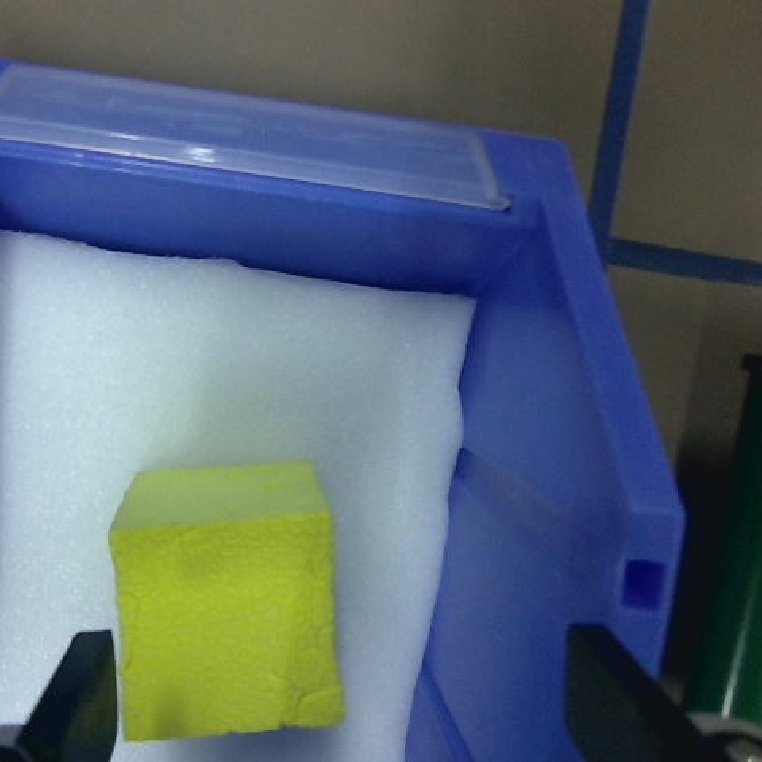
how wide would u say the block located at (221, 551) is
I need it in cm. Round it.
6 centimeters
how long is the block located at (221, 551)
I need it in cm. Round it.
8 centimeters
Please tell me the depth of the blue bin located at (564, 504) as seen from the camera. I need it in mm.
174 millimeters
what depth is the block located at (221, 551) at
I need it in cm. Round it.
19 centimeters
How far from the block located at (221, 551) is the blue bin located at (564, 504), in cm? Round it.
9 centimeters
